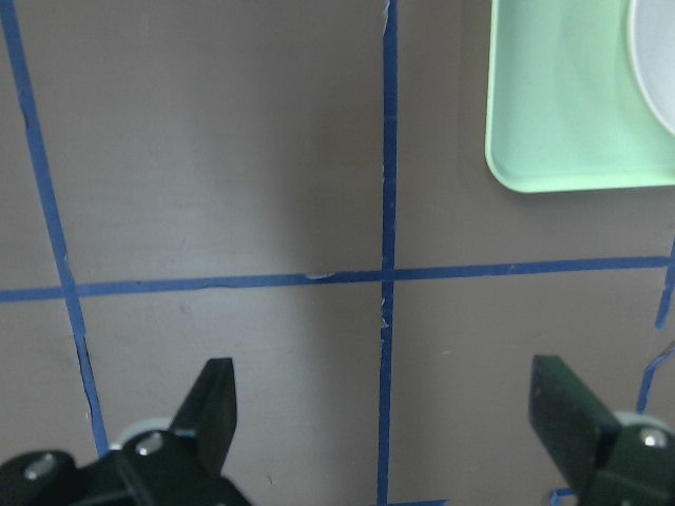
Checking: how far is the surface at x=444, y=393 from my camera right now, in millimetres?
423 mm
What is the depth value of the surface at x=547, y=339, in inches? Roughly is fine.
16 in
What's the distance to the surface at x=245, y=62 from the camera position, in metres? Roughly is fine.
0.32 m
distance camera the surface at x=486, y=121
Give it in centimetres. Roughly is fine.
35 cm
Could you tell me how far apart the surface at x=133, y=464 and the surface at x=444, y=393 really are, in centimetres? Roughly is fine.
36 cm
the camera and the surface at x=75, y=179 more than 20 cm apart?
Yep
